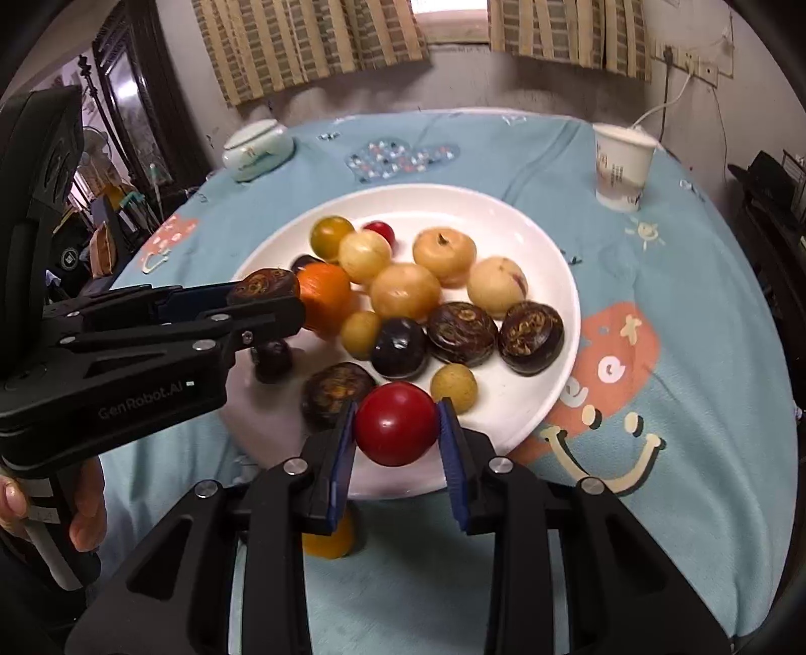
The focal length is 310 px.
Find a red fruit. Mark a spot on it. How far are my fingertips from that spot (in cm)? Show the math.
Where the fingertips would meet: pixel (401, 414), depth: about 12.9 cm
Red fruit: pixel (396, 422), depth: about 10.1 cm
Ahead = object depth - fingertip depth = 10.1 - 12.9 = -2.8 cm
Right of the fingertips: about -0.2 cm
Down from the fingertips: about -0.5 cm
Distance = sqrt(ahead^2 + right^2 + down^2) = sqrt((-2.8)^2 + (-0.2)^2 + (-0.5)^2) = 2.9 cm
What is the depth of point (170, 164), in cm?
105.7
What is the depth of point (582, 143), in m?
0.339
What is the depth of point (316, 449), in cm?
8.6
